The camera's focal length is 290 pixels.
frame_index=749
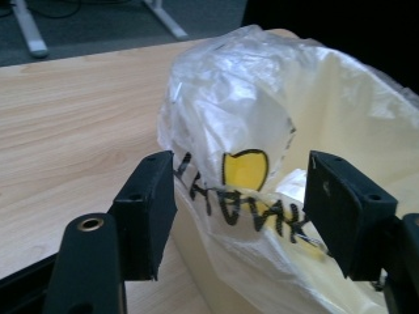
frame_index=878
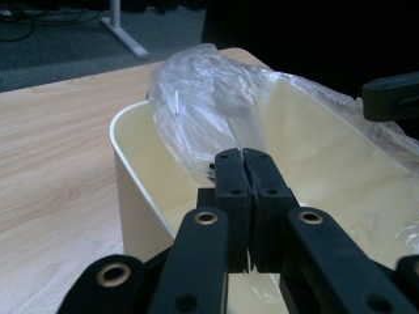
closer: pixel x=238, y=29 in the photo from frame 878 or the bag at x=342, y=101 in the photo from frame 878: The bag at x=342, y=101 in the photo from frame 878.
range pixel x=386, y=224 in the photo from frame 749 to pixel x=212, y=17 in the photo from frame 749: 212.3 centimetres.
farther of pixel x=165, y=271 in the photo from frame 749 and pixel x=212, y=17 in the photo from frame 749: Pixel x=212, y=17 in the photo from frame 749.
